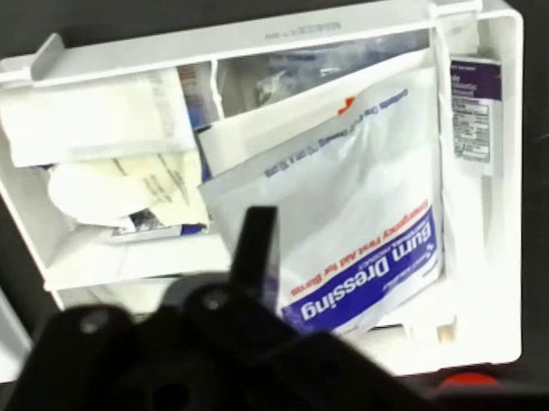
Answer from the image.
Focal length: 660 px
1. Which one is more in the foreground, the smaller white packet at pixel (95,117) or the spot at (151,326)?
Should be the spot at (151,326).
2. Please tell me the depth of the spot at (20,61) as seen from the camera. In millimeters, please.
I'd estimate 300 mm.
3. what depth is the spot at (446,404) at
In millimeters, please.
85 mm.
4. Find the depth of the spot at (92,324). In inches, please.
4.2 in from the camera.
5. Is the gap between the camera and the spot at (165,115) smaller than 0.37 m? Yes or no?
Yes.
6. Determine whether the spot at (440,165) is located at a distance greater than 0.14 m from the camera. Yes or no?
Yes.
